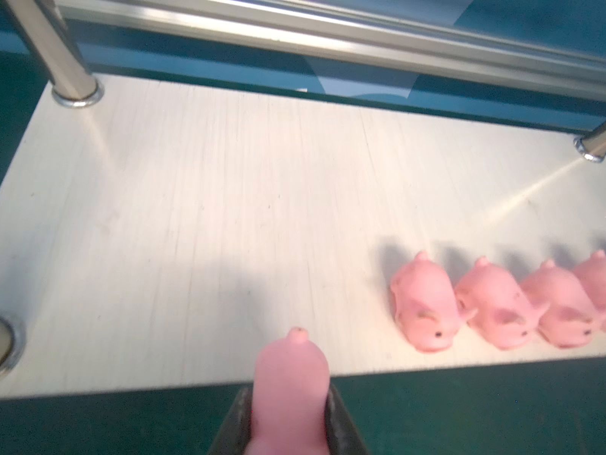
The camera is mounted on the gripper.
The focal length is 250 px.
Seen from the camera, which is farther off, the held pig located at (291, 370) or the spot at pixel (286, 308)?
That would be the spot at pixel (286, 308).
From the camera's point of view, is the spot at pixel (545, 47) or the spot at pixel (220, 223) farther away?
The spot at pixel (545, 47) is further.
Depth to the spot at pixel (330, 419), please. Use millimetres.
Estimated at 71 mm.
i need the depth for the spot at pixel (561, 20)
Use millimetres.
305 mm.
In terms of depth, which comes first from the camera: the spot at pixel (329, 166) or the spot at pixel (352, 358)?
Pretty sure it's the spot at pixel (352, 358).
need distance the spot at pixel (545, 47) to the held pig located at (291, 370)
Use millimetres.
The distance is about 404 mm.
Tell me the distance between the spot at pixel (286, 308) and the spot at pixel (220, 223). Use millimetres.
Around 62 mm.
